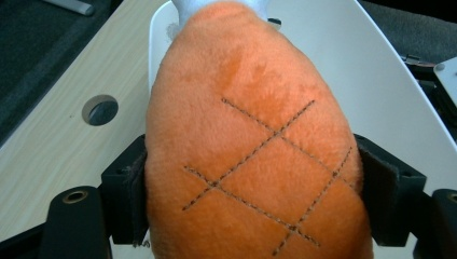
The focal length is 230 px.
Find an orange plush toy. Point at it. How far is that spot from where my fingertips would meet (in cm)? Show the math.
Where the fingertips would meet: pixel (248, 145), depth ≈ 11.4 cm
Orange plush toy: pixel (254, 174), depth ≈ 6.3 cm
Ahead = object depth − fingertip depth = 6.3 − 11.4 = -5.1 cm
Right of the fingertips ≈ -0.2 cm
Down from the fingertips ≈ 0.5 cm
Total distance = √(ahead² + right² + down²) = √((-5.1)² + (-0.2)² + 0.5²) = 5.1 cm
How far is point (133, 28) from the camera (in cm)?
37.6
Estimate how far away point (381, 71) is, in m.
0.208
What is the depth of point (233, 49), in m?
0.071
